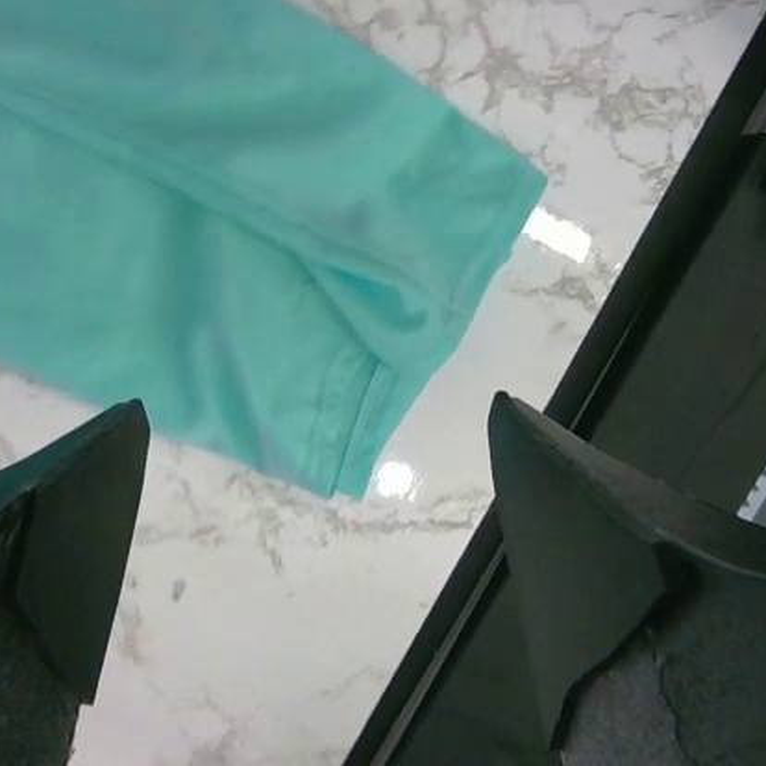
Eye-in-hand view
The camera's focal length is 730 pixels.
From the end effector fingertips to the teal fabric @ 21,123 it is 25 cm.
